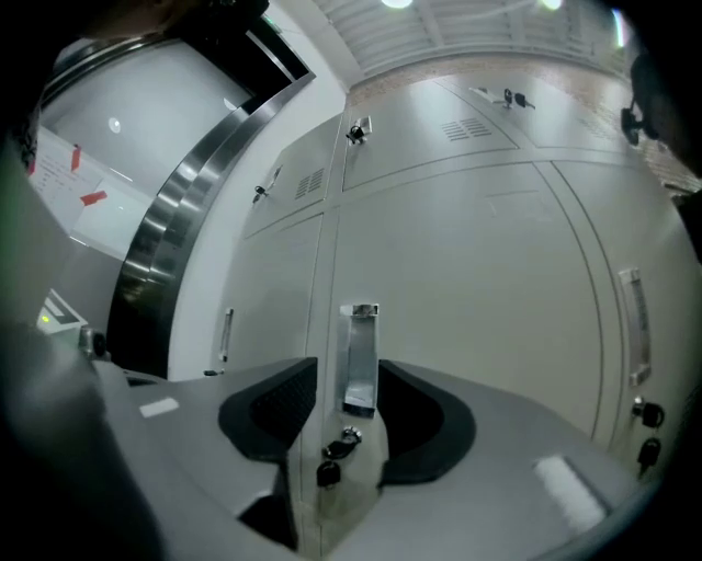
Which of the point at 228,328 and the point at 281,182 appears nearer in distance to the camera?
the point at 228,328

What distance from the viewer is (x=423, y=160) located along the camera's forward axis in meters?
0.185

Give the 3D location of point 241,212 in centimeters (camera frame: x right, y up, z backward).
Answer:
(-32.3, 19.6, -41.5)

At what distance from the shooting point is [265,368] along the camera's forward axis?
0.653 feet

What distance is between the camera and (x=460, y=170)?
15.5 cm

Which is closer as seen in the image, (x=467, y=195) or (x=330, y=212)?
(x=467, y=195)

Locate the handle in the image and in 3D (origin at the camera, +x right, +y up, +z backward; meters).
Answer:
(361, 361), at (0.009, -0.077, -0.145)

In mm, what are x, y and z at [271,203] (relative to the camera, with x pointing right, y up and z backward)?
(-198, 186, -363)

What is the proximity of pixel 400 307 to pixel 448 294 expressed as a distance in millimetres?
42

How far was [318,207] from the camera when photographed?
256mm

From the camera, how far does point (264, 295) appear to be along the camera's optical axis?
0.249 meters

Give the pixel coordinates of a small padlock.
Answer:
(329, 473)

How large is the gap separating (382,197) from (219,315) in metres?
0.412

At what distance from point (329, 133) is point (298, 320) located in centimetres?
48.6

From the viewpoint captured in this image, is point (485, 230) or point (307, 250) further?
point (307, 250)

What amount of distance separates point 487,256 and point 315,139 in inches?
20.78

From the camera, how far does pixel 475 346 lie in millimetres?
105

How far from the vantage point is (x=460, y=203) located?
145 millimetres

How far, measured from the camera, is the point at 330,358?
0.528 feet
